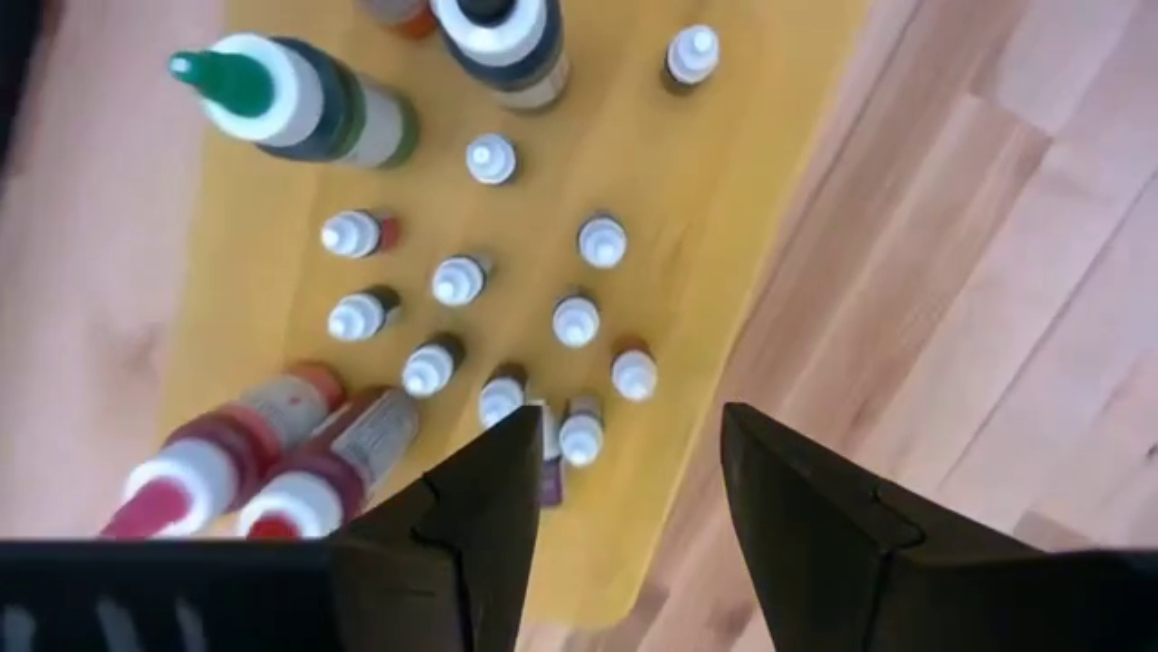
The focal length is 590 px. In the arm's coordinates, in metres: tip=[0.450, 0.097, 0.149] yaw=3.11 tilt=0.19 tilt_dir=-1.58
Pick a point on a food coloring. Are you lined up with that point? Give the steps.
Food coloring: at (578, 321)
Where the gripper would land: (609, 319)
Error right in the picture ≈ -0.013 m
Error up in the picture ≈ 0.005 m
Picture right, in the arm's axes = (cos(yaw), sin(yaw)) = (cos(3.11), sin(3.11)) = (-1.000, 0.032)
Picture up, in the arm's axes = (-sin(yaw), cos(yaw)) = (-0.032, -1.000)
Move = error right × picture right + error up × picture up = -0.013 × (-1.000, 0.032) + 0.005 × (-0.032, -1.000) = (0.013, -0.005) m
New position = tip + move = (0.450, 0.097) + (0.013, -0.005) = (0.463, 0.092) m
Length of the move = √(0.013² + (-0.005)²) = 0.014 m
Lined up (within 0.02 m)? 0.014 < 0.02, so yes
